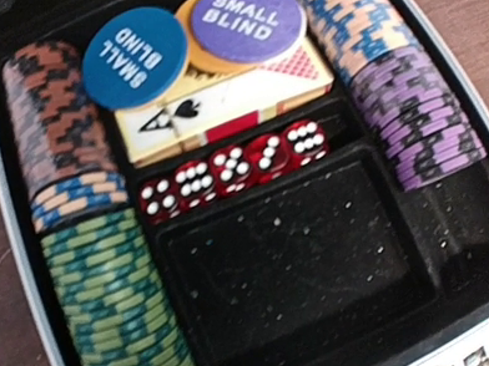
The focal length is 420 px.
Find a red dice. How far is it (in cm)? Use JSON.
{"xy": [160, 202], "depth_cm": 16.7}
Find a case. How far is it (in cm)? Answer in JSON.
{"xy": [401, 289], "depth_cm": 16.6}
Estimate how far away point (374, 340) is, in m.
0.15
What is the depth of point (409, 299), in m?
0.16
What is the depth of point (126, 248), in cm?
14.8
